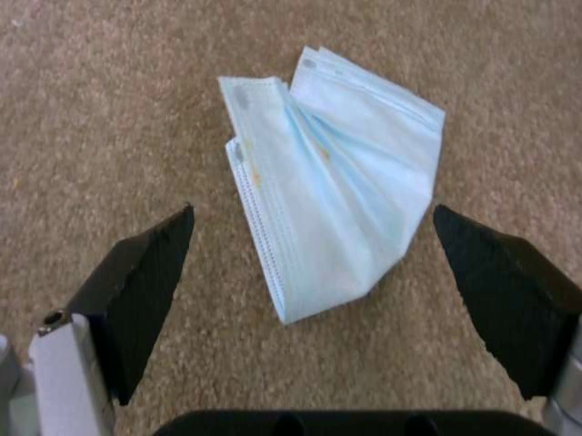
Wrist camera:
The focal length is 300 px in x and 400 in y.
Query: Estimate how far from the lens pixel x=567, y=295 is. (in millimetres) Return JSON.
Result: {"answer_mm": 71}
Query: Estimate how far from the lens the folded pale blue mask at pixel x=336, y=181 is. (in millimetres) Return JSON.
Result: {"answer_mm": 143}
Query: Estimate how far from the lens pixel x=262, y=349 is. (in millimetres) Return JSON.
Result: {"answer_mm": 133}
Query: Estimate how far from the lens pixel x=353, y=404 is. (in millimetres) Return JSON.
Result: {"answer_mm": 128}
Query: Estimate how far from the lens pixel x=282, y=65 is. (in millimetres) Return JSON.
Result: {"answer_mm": 183}
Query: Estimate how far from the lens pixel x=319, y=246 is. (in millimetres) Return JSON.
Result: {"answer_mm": 134}
